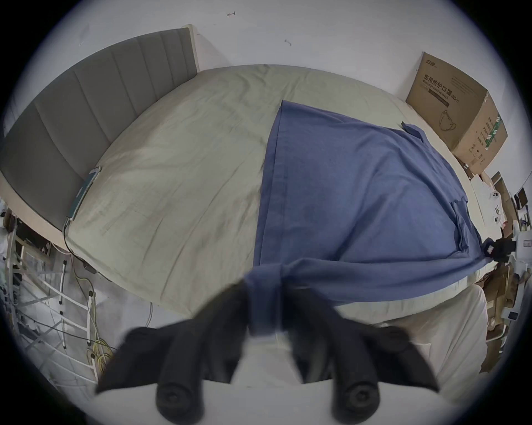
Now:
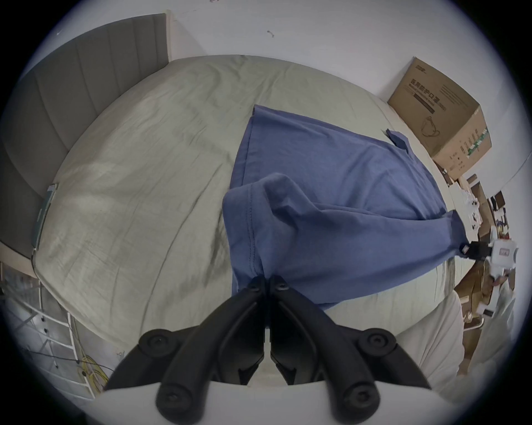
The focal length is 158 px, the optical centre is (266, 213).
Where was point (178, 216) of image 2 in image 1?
[220, 179]
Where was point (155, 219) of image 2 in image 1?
[200, 182]
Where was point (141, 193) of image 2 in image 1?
[189, 166]
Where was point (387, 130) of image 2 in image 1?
[402, 123]
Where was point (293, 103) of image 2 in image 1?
[314, 102]
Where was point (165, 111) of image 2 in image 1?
[204, 110]
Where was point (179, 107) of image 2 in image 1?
[216, 107]
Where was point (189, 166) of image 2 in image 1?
[230, 147]
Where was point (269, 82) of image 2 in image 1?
[292, 86]
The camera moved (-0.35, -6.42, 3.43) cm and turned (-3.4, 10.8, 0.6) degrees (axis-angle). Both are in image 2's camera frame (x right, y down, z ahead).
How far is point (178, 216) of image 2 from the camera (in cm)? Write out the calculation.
In image 1: (220, 179)
Lens distortion: too large to triangulate
Depth by eye ≈ 16.6 cm
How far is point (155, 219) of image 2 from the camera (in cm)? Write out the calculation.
In image 1: (200, 182)
Lens distortion: too large to triangulate
Depth by eye ≈ 15.9 cm
